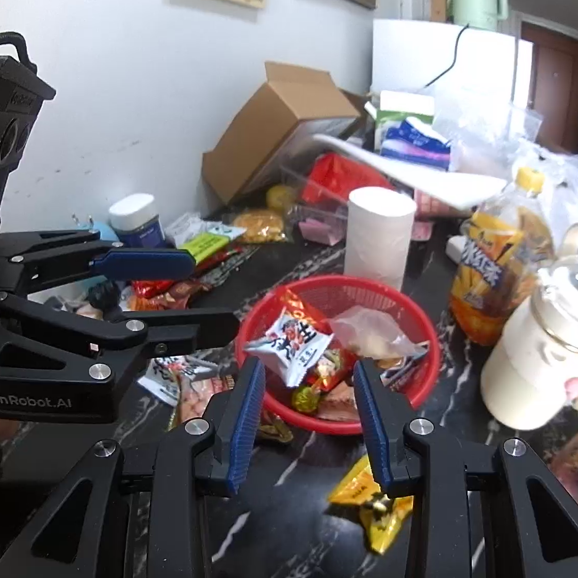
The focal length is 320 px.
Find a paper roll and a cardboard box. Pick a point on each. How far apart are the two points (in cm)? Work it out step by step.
Paper roll: pixel (380, 215), depth ~ 30.8 cm
Cardboard box: pixel (299, 101), depth ~ 43.6 cm
Gap across the image ~ 23.0 cm
Depth gap = 43.6 - 30.8 = 12.8 cm
Total distance = sqrt(gap across the image**2 + depth gap**2) = sqrt(23.0**2 + 12.8**2) = 26.3 cm
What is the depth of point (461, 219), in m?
0.524
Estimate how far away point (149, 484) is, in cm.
6.1
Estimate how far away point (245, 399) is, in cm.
9.2
